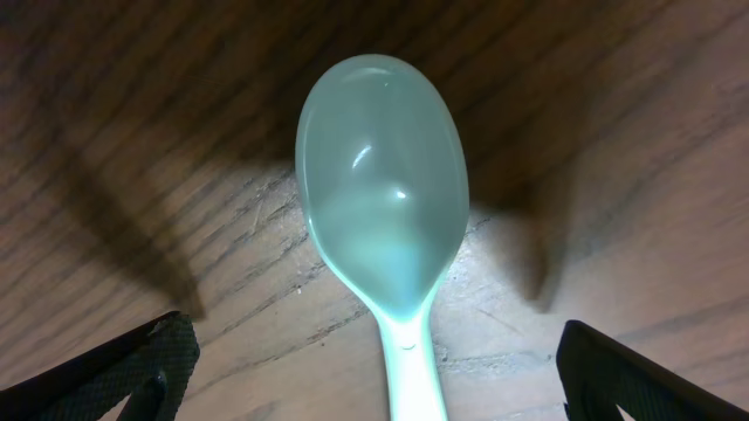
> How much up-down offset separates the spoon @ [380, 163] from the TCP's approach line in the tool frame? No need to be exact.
up 5 cm
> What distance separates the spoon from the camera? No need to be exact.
7 cm
